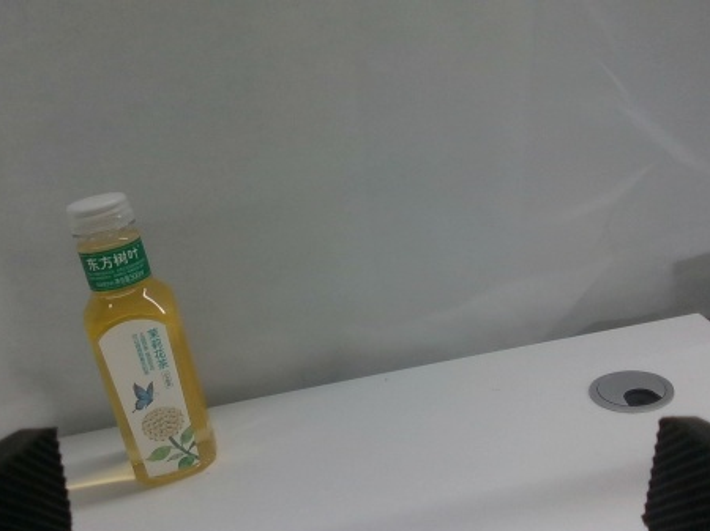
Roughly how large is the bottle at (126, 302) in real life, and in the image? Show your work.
True span ≈ 21.2 cm
Endpoints: (94, 197), (180, 477)
Span in pixels = √((180 − 94)² + (477 − 197)²) = 293 px
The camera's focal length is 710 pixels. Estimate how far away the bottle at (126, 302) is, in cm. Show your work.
Depth = focal length × true span ÷ span in pixels = 710 × 21.2 ÷ 293 = 51.4 cm
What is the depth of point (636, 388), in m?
0.534
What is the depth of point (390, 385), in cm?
60.9
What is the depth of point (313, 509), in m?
0.472
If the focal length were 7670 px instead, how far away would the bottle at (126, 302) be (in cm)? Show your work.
Depth = focal length × true span ÷ span in pixels = 7670 × 21.2 ÷ 293 = 555.0 cm
